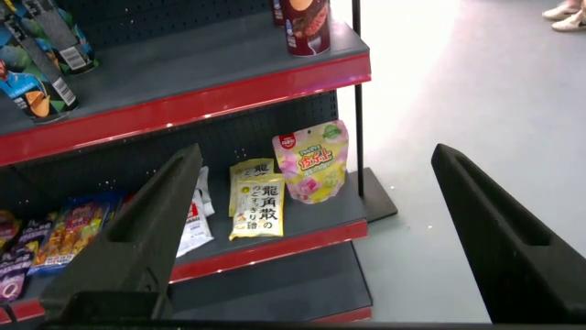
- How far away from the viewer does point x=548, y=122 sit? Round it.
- about 1.6m
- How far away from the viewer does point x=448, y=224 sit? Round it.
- about 1.3m
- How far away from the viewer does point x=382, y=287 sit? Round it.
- about 1.1m
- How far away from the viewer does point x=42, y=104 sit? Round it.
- about 0.4m
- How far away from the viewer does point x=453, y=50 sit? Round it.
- about 2.2m
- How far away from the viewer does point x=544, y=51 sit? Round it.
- about 2.0m
